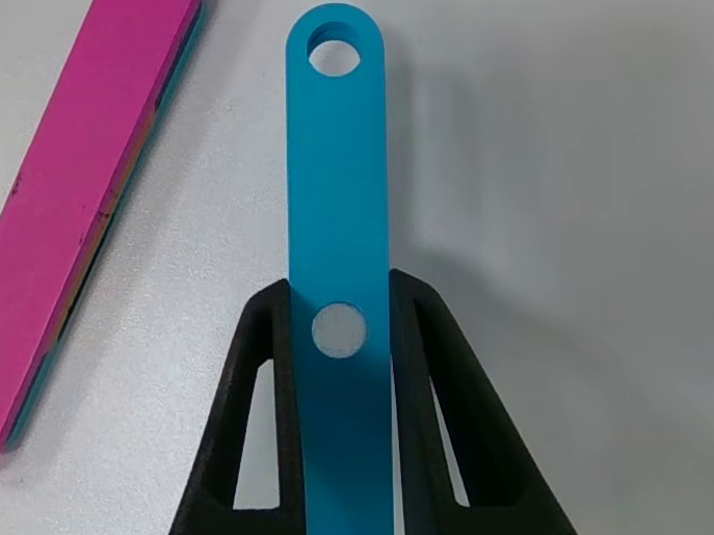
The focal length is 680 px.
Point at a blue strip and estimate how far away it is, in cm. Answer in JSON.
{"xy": [338, 177], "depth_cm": 12.5}
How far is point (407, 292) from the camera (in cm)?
12.4
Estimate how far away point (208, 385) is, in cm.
15.1
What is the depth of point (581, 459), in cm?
14.3
